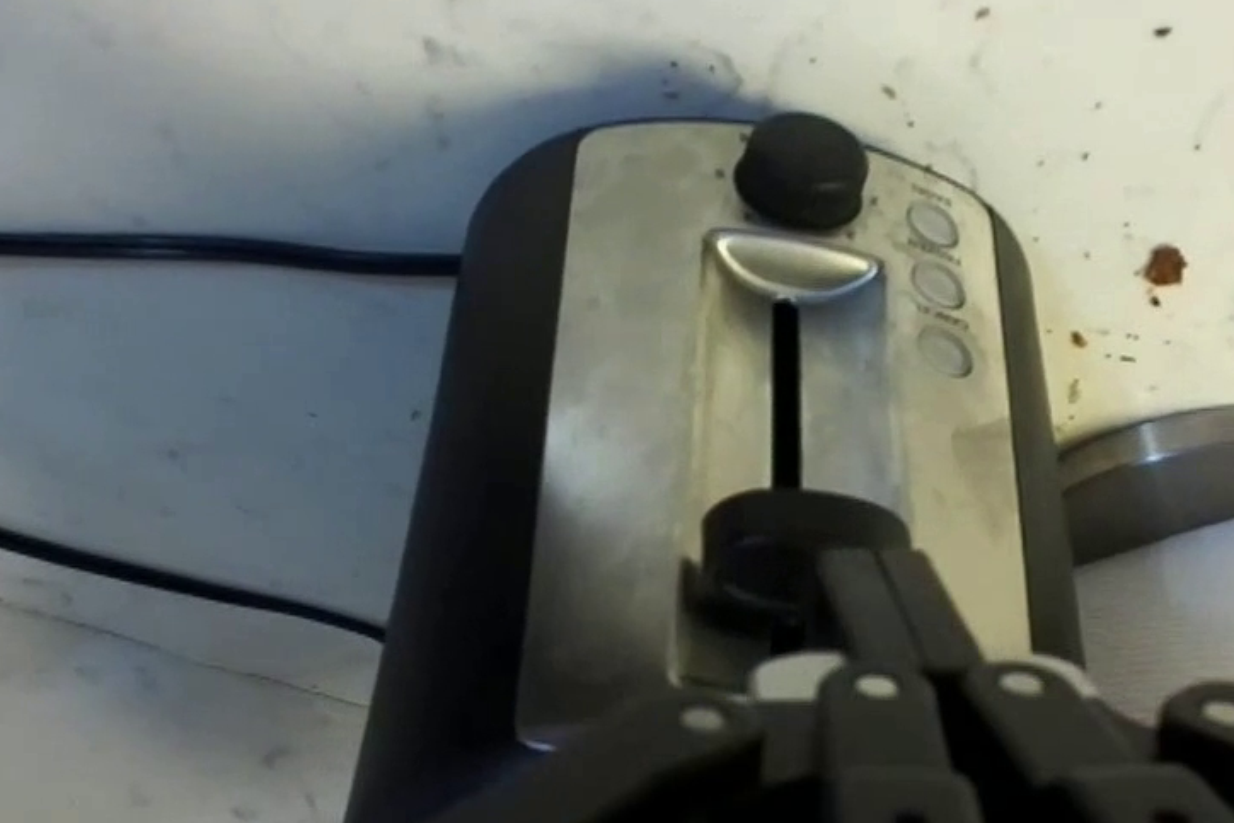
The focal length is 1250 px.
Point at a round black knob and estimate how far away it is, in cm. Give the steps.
Pixel: (805, 172)
Opposite edges: (740, 156), (863, 187)
Span in the image = sqrt((863 - 740)^2 + (187 - 156)^2) = 127 px
Physical span: about 2.6 cm
Distance = focal length * physical span / span in the image = 1250 * 2.6 / 127 = 25.6 cm
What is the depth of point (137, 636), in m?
0.51
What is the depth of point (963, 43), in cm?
28.5
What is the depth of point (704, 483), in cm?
22.1
